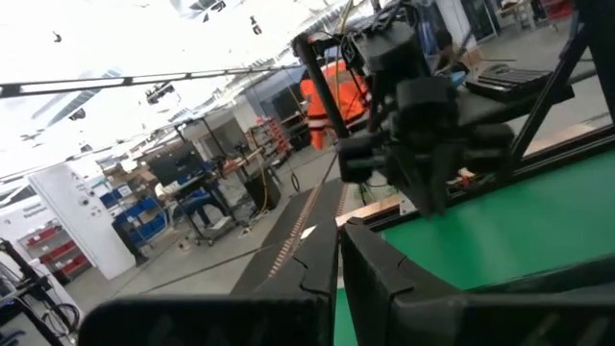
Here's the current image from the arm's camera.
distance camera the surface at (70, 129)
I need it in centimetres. 471.6 centimetres.
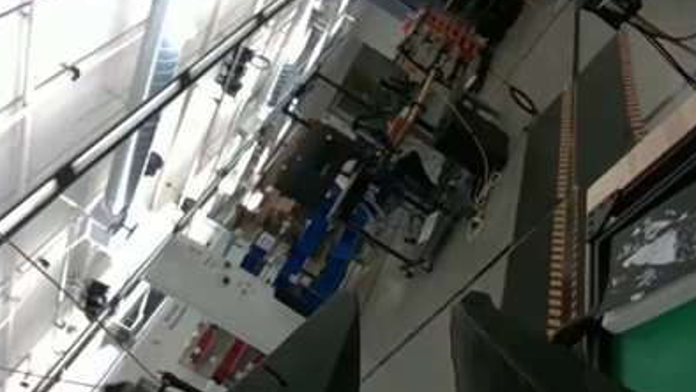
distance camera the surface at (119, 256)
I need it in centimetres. 521.6 centimetres.
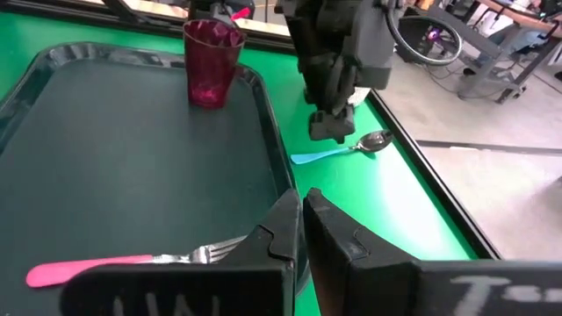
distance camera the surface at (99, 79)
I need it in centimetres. 47.2 centimetres.
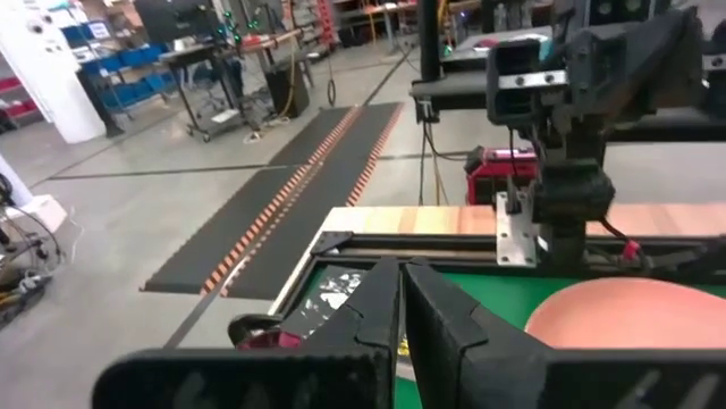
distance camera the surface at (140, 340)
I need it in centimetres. 180.2 centimetres.
